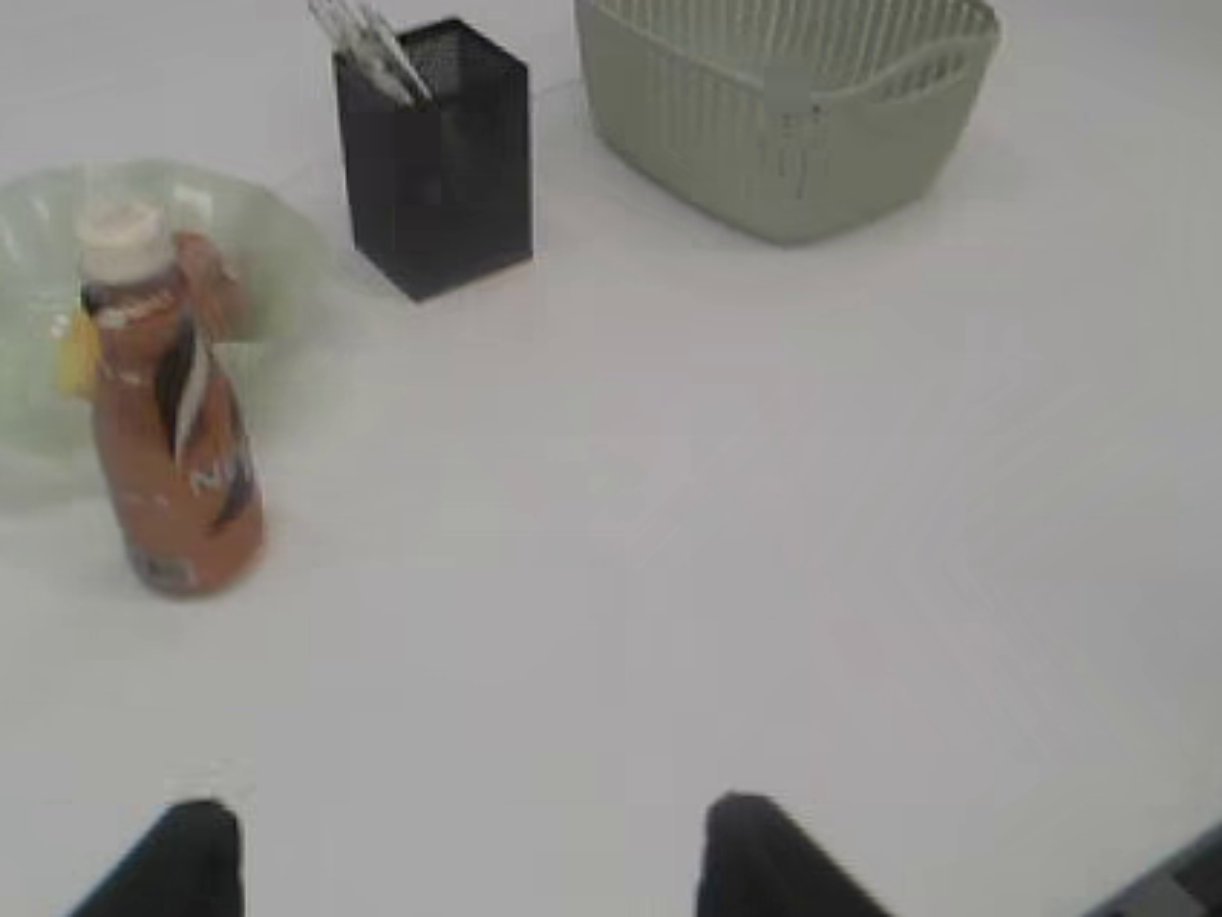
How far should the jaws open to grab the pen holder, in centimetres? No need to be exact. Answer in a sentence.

My estimate is 9 centimeters.

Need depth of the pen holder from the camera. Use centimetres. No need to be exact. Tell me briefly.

Estimated at 68 centimeters.

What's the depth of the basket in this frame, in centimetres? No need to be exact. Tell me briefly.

Looks like 85 centimeters.

